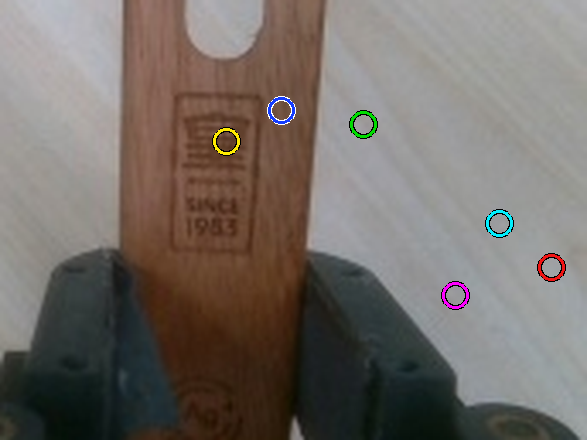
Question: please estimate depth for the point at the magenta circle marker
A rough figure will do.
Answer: 0.19 m

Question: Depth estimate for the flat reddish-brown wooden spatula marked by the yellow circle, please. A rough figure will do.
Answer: 0.09 m

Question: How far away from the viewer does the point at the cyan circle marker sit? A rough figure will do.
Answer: 0.20 m

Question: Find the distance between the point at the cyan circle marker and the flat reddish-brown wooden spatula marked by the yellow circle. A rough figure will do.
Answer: 0.12 m

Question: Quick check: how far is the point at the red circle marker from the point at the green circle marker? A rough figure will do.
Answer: 0.06 m

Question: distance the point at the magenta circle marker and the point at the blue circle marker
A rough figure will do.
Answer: 0.11 m

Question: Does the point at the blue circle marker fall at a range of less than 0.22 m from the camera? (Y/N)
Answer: Y

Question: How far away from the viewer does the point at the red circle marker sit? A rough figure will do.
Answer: 0.20 m

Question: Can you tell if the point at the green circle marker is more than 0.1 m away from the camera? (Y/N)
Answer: Y

